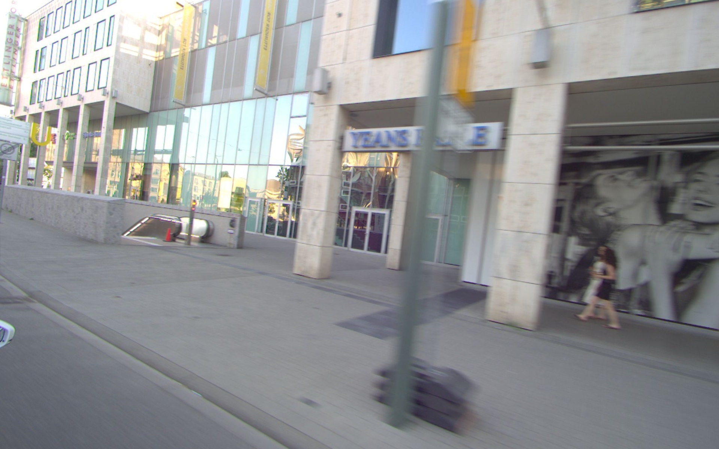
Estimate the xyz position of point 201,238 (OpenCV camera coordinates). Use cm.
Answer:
(-699, 18, 1619)

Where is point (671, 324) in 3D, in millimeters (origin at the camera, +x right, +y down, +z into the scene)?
(6697, 1881, 7973)

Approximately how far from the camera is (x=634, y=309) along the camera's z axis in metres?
8.37

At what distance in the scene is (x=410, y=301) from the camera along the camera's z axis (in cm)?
784

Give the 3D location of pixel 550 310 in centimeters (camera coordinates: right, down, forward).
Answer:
(444, 171, 868)

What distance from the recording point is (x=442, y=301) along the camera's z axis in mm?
8160

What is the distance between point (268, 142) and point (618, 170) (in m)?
20.9

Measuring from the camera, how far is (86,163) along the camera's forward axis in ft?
134

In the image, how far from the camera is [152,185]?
108 feet

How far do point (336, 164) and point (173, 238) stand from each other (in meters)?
9.37

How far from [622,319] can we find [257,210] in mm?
21359

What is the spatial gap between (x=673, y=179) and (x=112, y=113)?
1473 inches

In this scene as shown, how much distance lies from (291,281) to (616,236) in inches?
302

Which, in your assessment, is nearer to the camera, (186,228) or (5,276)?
(5,276)

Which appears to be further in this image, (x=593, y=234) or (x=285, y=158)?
(x=285, y=158)

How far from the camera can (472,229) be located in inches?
413

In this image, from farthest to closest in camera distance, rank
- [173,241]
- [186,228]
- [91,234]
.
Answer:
1. [186,228]
2. [173,241]
3. [91,234]

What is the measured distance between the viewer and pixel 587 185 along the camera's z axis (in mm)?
8971

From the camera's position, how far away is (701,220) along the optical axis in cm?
785

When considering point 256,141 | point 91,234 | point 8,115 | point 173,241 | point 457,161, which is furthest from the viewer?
point 8,115

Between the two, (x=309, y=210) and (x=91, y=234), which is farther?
(x=91, y=234)

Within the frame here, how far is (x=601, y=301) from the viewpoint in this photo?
7607 millimetres

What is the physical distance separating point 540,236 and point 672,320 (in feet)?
14.0
